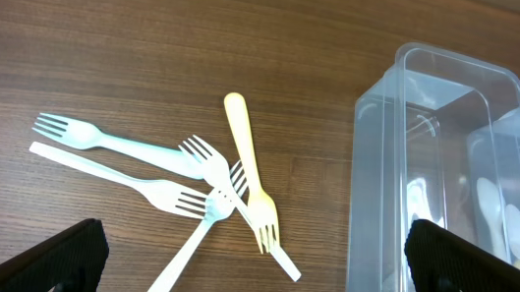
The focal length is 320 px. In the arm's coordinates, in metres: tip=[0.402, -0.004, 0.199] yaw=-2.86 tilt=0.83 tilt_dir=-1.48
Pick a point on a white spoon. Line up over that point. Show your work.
White spoon: at (491, 205)
Going straight down, the gripper lands at: (209, 238)
Gap right in the picture ≈ 0.300 m
Gap up in the picture ≈ 0.035 m
Picture right, in the arm's axes = (cos(yaw), sin(yaw)) = (cos(-2.86), sin(-2.86)) = (-0.961, -0.278)
Picture up, in the arm's axes = (-sin(yaw), cos(yaw)) = (0.278, -0.961)
Move = gap right * picture right + gap up * picture up = 0.300 * (-0.961, -0.278) + 0.035 * (0.278, -0.961) = (-0.279, -0.117) m
New position = tip + move = (0.402, -0.004) + (-0.279, -0.117) = (0.123, -0.121) m
Distance to move = sqrt((-0.279)^2 + (-0.117)^2) = 0.303 m
Already lined up (within 0.02 m)? 0.303 >= 0.02, so no
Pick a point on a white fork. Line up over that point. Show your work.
White fork: at (172, 198)
Going straight down, the gripper lands at: (209, 238)
Gap right in the picture ≈ -0.036 m
Gap up in the picture ≈ 0.034 m
Picture right, in the arm's axes = (cos(yaw), sin(yaw)) = (cos(-2.86), sin(-2.86)) = (-0.961, -0.278)
Picture up, in the arm's axes = (-sin(yaw), cos(yaw)) = (0.278, -0.961)
Move = gap right * picture right + gap up * picture up = -0.036 * (-0.961, -0.278) + 0.034 * (0.278, -0.961) = (0.044, -0.023) m
New position = tip + move = (0.402, -0.004) + (0.044, -0.023) = (0.446, -0.027) m
Distance to move = sqrt(0.044^2 + (-0.023)^2) = 0.050 m
Already lined up (within 0.02 m)? 0.050 >= 0.02, so no
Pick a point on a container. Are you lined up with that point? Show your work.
Container: at (436, 144)
Going straight down, the gripper lands at: (209, 238)
Gap right in the picture ≈ 0.260 m
Gap up in the picture ≈ 0.107 m
Picture right, in the arm's axes = (cos(yaw), sin(yaw)) = (cos(-2.86), sin(-2.86)) = (-0.961, -0.278)
Picture up, in the arm's axes = (-sin(yaw), cos(yaw)) = (0.278, -0.961)
Move = gap right * picture right + gap up * picture up = 0.260 * (-0.961, -0.278) + 0.107 * (0.278, -0.961) = (-0.220, -0.175) m
New position = tip + move = (0.402, -0.004) + (-0.220, -0.175) = (0.182, -0.179) m
Distance to move = sqrt((-0.220)^2 + (-0.175)^2) = 0.281 m
Lined up (within 0.02 m)? 0.281 >= 0.02, so no
